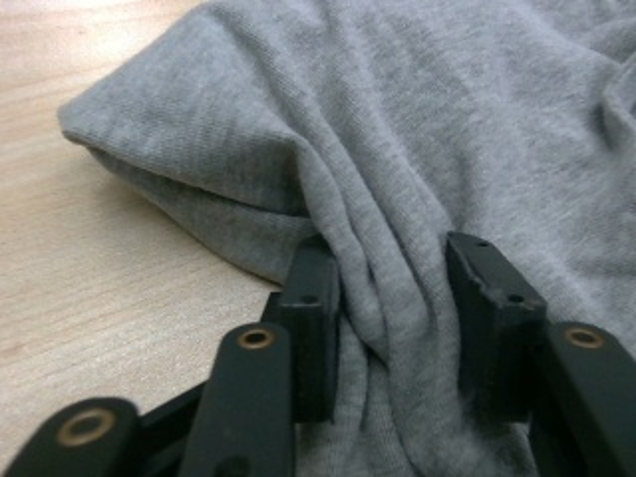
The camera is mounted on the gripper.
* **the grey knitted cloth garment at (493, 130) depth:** 0.11 m
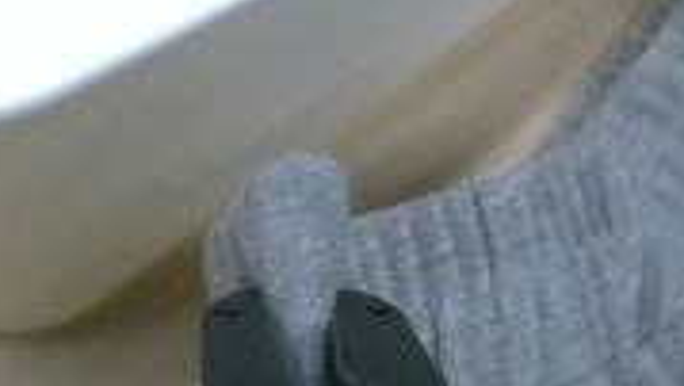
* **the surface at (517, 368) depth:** 0.21 m
